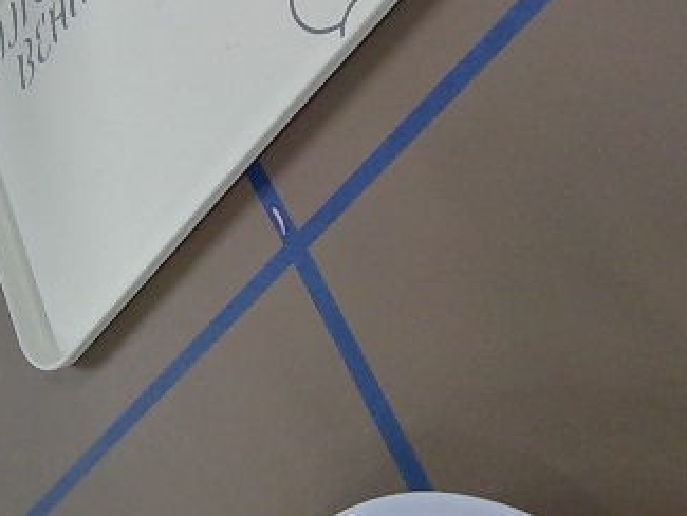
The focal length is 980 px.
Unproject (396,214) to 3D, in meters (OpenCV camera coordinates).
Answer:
(0.021, -0.018, 0.399)

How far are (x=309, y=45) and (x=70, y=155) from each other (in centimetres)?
18.7

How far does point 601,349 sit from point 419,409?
0.258 feet

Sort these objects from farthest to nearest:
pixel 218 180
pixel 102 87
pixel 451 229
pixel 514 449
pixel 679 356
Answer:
pixel 102 87 → pixel 218 180 → pixel 451 229 → pixel 514 449 → pixel 679 356

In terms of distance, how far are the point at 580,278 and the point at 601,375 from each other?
34 millimetres

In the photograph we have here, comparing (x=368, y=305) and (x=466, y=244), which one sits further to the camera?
(x=368, y=305)

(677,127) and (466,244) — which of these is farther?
(466,244)

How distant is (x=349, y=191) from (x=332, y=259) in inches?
1.18

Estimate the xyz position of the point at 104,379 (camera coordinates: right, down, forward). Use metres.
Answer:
(-0.127, 0.064, 0.517)

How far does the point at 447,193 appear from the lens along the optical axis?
1.260 ft

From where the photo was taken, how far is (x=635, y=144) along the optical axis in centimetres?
33.6

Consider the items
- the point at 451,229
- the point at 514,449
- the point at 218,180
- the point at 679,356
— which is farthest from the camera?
the point at 218,180

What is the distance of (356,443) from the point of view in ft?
1.324

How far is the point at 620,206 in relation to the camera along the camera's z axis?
13.29 inches

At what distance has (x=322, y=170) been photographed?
1.402ft

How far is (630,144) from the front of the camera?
337 millimetres

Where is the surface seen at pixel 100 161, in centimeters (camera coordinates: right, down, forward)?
(-13.5, -5.3, 53.2)

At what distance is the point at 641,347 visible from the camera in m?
0.330

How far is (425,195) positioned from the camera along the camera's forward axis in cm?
39.0

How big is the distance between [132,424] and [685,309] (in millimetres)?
289

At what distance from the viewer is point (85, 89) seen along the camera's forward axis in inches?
21.59

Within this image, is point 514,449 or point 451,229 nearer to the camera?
point 514,449

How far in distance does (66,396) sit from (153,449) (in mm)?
81
